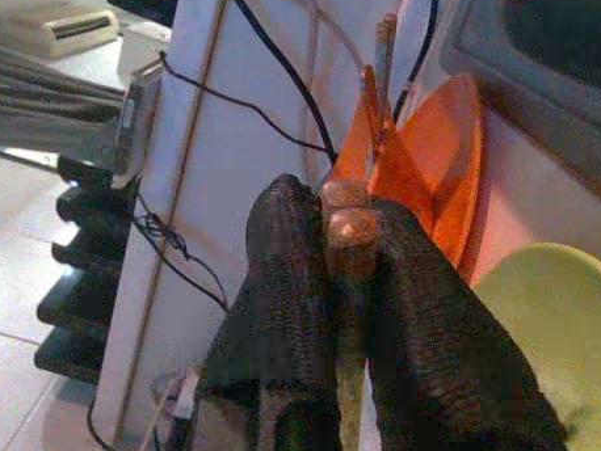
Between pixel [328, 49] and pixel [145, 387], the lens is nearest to pixel [328, 49].
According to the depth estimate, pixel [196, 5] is 44.7cm from the camera.
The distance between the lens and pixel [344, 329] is 8.0cm.
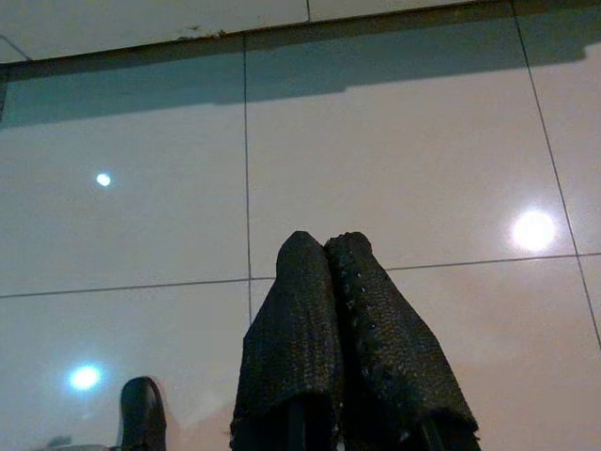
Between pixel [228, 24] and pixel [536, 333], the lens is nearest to pixel [536, 333].
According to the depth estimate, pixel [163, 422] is 58.7cm from the camera.
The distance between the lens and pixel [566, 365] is 57.9cm.
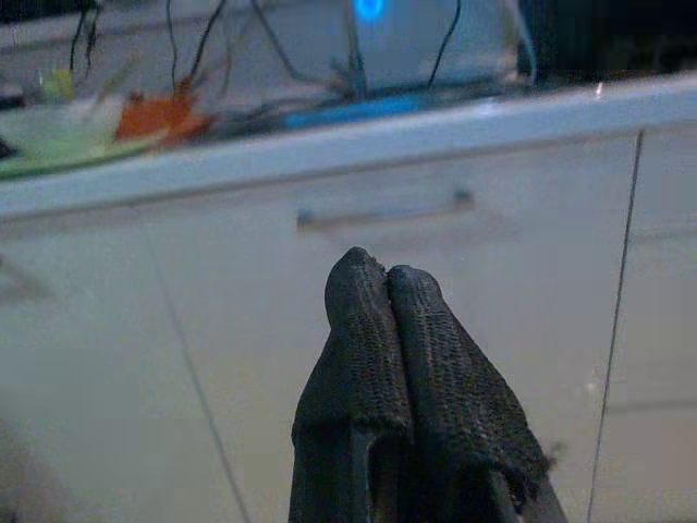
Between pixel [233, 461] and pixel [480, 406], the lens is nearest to pixel [480, 406].
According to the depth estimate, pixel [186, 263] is 51.0cm from the camera.
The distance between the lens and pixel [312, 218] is 48.0cm.
